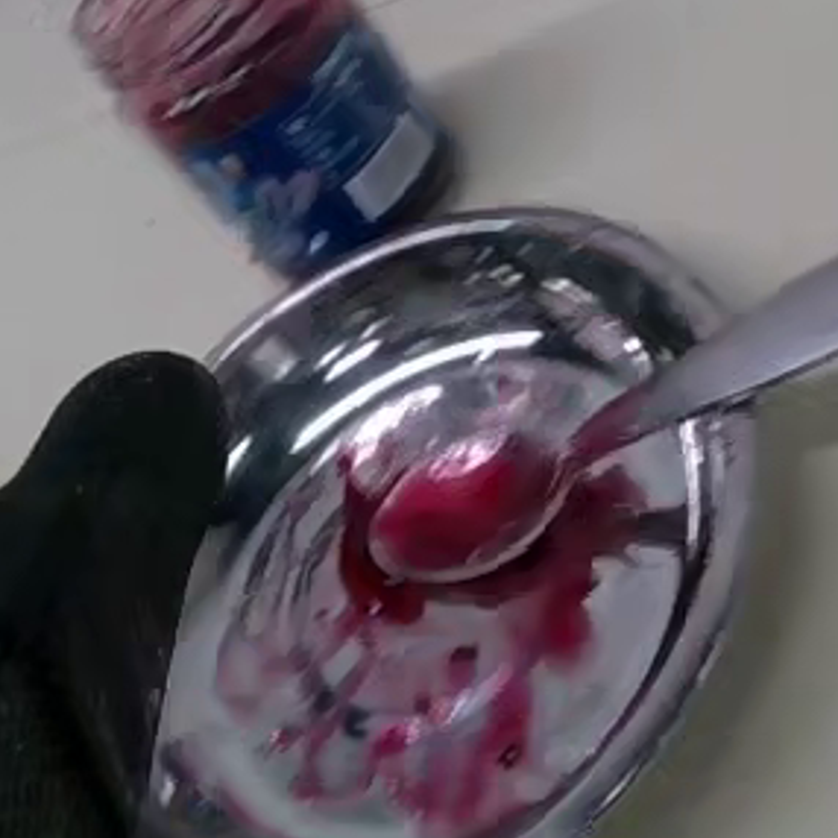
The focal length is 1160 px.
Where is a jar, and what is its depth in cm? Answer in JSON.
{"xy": [227, 36], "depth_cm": 24.4}
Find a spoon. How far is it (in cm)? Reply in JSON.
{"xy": [476, 505], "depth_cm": 21.0}
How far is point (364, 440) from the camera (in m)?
0.242
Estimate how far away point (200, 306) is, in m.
0.310
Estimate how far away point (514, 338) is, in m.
0.227
